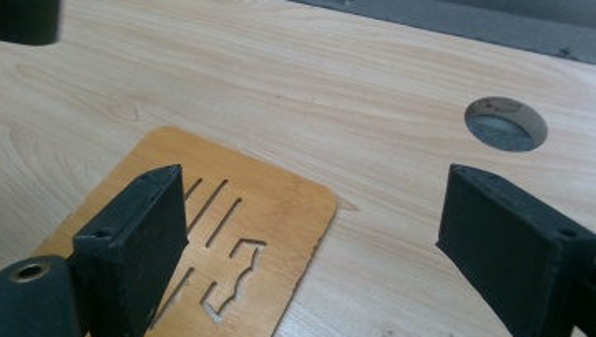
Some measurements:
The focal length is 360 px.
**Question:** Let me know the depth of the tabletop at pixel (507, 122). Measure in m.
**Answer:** The depth is 0.243 metres.

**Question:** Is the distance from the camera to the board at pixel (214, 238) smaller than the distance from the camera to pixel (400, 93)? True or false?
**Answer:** true

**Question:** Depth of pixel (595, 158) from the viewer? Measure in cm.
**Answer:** The camera is 22.2 centimetres from pixel (595, 158).

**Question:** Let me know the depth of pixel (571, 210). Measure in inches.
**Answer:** The depth is 8.0 inches.

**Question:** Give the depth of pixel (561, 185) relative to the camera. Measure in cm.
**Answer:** Close to 21.2 centimetres.

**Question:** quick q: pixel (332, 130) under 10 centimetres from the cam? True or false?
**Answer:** false

